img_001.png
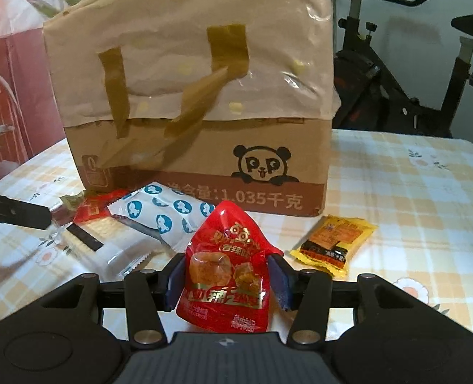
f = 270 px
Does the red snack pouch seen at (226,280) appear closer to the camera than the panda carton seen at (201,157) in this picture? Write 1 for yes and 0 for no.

1

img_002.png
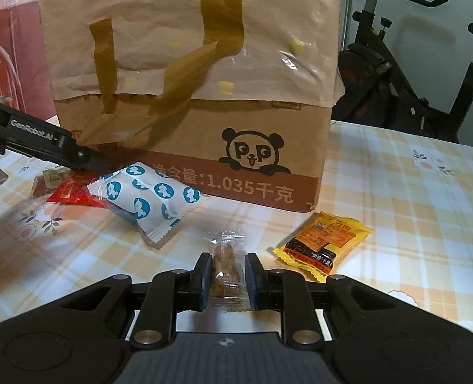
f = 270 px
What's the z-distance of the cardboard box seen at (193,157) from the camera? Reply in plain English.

The cardboard box seen at (193,157) sits 22.0 cm from the camera.

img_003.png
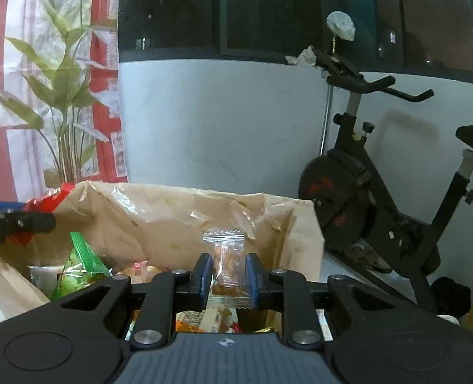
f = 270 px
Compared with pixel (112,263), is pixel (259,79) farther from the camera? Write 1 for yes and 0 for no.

1

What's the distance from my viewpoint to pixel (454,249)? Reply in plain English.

Looking through the camera, pixel (454,249) is about 89.1 cm away.

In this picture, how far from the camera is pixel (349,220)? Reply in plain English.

The z-distance from the camera to pixel (349,220) is 117.9 cm.

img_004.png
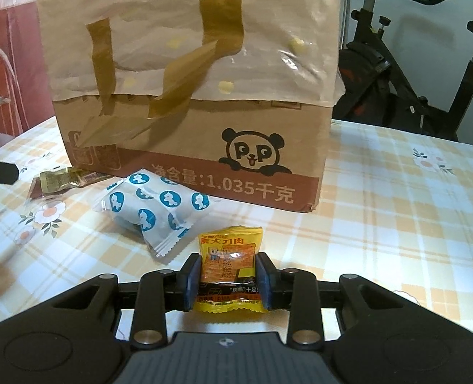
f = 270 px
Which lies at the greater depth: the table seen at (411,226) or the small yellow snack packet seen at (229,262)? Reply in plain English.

In terms of distance to the camera, between the table seen at (411,226) and the small yellow snack packet seen at (229,262) the larger belongs to the table.

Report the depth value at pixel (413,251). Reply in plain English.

The image puts pixel (413,251) at a depth of 16.8 cm.

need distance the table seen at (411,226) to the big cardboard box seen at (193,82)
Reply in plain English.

The vector from the table seen at (411,226) to the big cardboard box seen at (193,82) has a length of 20.3 cm.

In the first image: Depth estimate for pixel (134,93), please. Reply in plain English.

The distance between the camera and pixel (134,93) comes out to 21.2 cm.

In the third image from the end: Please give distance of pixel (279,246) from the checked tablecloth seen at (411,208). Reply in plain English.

Measured point to point, pixel (279,246) and the checked tablecloth seen at (411,208) are 13.5 cm apart.

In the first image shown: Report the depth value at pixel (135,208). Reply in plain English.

The scene depth at pixel (135,208) is 21.8 cm.

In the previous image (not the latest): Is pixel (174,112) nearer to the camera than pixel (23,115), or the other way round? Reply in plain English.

Pixel (23,115) and pixel (174,112) differ in depth, and the closer of them is pixel (23,115).

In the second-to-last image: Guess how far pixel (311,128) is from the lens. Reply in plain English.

Looking through the camera, pixel (311,128) is about 148.5 cm away.

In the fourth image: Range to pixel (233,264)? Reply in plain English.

The distance from the camera to pixel (233,264) is 14.0 cm.

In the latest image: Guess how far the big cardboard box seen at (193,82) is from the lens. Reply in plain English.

The estimated depth of the big cardboard box seen at (193,82) from the camera is 17.1 cm.

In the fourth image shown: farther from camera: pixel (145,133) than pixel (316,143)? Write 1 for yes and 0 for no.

1

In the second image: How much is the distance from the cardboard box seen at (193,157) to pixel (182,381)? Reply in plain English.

The distance from the cardboard box seen at (193,157) to pixel (182,381) is 19.1 cm.

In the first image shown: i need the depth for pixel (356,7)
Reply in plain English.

Measured from the camera, pixel (356,7) is 93.1 cm away.

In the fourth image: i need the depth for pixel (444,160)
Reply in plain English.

The range from the camera to pixel (444,160) is 28.8 cm.

